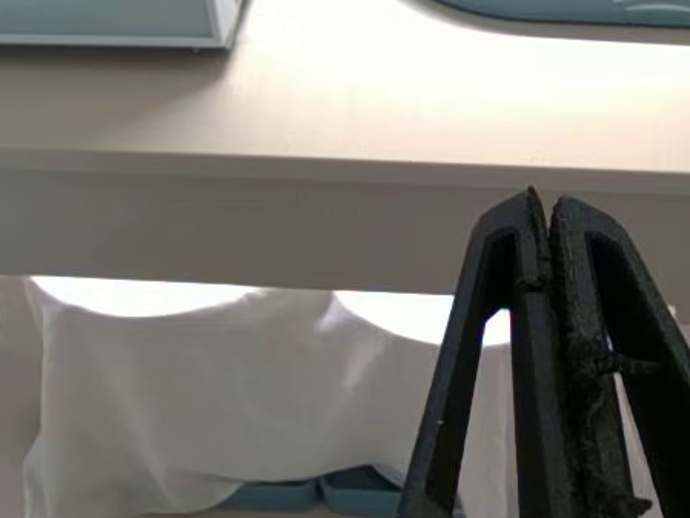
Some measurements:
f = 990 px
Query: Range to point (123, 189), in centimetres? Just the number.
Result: 52.5
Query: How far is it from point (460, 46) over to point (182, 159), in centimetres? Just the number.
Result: 16.6
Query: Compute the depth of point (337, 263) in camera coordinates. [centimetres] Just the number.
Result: 54.2
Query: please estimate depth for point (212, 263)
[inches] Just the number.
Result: 21.9
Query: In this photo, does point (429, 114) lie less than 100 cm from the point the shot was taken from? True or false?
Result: True.
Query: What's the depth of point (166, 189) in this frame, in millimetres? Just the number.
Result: 521
